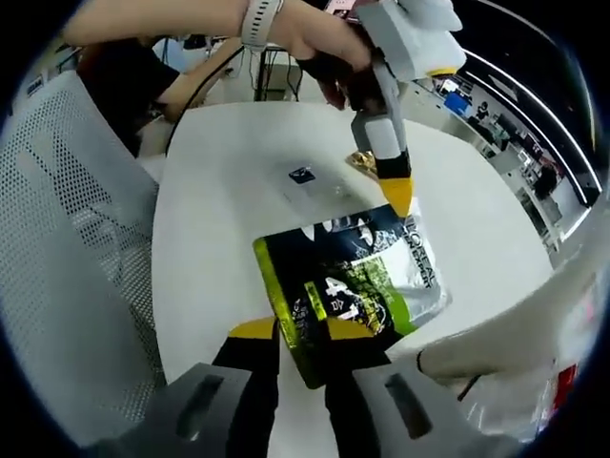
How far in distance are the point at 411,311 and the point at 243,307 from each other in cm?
13.0

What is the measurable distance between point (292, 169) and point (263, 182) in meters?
0.040

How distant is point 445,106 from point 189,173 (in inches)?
106.26

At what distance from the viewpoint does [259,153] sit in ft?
0.740

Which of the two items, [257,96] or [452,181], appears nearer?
[452,181]

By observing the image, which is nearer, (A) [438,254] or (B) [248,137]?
(A) [438,254]

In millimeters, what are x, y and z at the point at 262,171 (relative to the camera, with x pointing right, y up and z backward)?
(-42, 63, -207)

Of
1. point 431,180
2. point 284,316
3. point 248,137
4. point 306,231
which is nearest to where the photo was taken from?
point 284,316

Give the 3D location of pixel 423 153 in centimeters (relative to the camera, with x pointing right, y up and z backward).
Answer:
(25.8, 16.3, -35.1)

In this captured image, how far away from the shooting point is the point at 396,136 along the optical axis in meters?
0.114

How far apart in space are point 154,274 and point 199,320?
52mm

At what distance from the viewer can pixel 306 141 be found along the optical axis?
260mm

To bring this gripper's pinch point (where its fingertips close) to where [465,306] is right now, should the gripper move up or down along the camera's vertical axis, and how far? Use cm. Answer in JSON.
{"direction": "down", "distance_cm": 2.7}

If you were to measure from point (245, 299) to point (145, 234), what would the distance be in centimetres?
11.4

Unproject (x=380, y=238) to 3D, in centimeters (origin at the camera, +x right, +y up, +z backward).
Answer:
(7.0, -0.7, -17.0)

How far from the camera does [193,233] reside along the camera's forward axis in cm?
14.8

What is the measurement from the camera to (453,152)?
1.475 feet

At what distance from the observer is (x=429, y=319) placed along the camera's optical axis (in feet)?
0.450

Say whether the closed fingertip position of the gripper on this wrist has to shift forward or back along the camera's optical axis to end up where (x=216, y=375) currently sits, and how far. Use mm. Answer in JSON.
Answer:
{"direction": "back", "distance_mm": 74}

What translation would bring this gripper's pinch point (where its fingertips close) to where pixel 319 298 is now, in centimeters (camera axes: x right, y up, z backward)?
(0.1, 0.9, -0.5)

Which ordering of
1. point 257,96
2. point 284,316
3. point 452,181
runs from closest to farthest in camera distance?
point 284,316, point 452,181, point 257,96

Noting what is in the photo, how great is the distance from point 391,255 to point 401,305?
4.5 centimetres

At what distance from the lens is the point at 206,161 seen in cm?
20.2

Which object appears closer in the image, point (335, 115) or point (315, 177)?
point (315, 177)

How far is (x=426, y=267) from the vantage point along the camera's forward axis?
0.166m

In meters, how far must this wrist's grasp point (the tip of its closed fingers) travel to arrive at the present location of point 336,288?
0.022

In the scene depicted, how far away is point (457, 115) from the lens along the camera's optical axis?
1.492 meters
